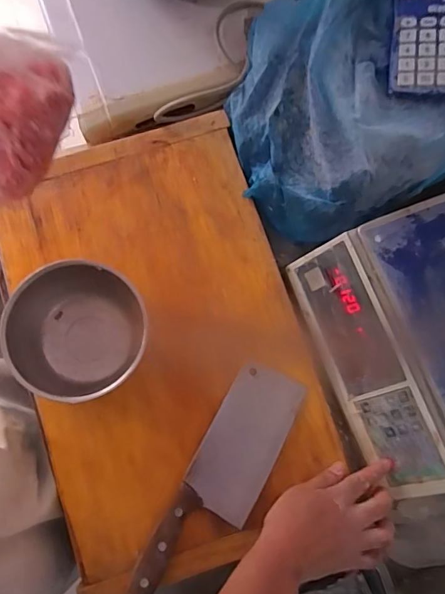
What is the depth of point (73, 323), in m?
0.51
